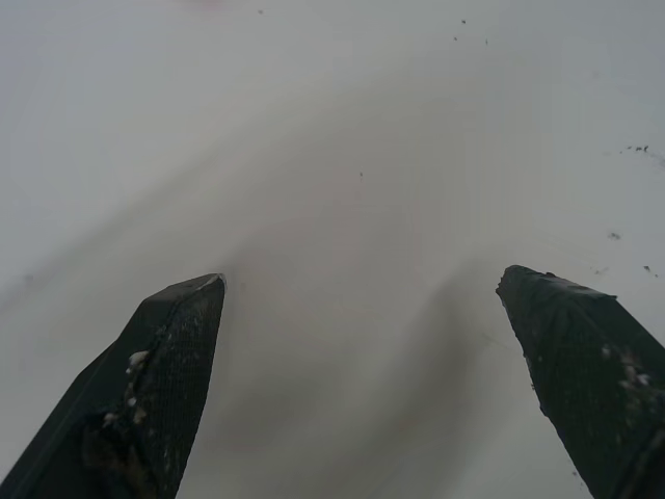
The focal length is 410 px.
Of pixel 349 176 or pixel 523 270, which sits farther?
pixel 349 176

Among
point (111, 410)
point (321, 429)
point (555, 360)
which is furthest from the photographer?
point (321, 429)

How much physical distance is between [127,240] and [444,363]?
9.5 centimetres

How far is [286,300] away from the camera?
11.5 centimetres

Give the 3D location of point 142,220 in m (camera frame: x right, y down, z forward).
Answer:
(-0.054, -0.009, 0.117)

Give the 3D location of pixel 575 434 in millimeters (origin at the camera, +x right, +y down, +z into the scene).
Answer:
(44, 33, 73)

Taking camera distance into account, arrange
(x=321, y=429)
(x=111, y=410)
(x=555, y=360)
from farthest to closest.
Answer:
(x=321, y=429), (x=555, y=360), (x=111, y=410)

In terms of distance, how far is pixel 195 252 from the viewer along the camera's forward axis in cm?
11.6

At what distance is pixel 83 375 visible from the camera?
0.203 ft

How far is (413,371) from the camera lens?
0.113m

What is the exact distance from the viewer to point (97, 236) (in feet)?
0.375

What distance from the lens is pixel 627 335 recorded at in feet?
0.217

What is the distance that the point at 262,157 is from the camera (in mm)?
127

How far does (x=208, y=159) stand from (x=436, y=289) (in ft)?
0.259

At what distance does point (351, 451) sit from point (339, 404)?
0.012 m

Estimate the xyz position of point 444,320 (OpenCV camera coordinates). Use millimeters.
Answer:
(32, 20, 117)

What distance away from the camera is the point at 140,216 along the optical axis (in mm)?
117

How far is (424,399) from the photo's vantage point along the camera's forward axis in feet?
0.362

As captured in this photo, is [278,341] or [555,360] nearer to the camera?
[555,360]

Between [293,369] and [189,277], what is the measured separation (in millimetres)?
38

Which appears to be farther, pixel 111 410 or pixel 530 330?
pixel 530 330

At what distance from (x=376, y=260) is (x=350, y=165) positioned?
0.104 feet
